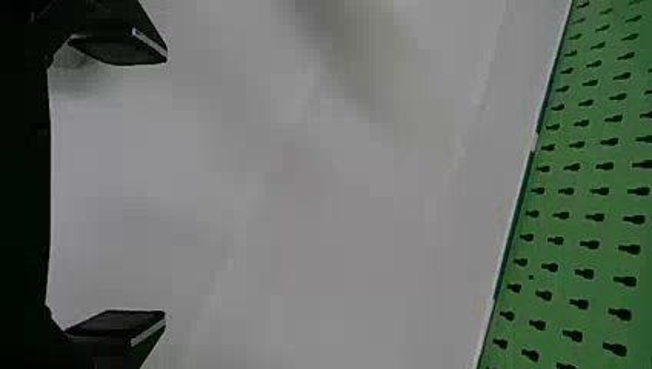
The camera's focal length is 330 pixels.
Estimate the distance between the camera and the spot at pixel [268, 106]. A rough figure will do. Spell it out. Thirty-six centimetres
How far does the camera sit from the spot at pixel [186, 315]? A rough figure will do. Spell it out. Thirty-one centimetres
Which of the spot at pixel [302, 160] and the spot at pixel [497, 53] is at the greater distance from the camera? The spot at pixel [497, 53]
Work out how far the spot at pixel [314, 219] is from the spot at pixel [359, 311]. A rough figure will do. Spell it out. Fourteen centimetres
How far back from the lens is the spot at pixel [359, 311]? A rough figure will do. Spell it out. Forty-three centimetres
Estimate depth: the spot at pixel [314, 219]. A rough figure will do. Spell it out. Thirty-nine centimetres
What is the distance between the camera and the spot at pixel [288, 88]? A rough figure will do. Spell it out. Thirty-seven centimetres
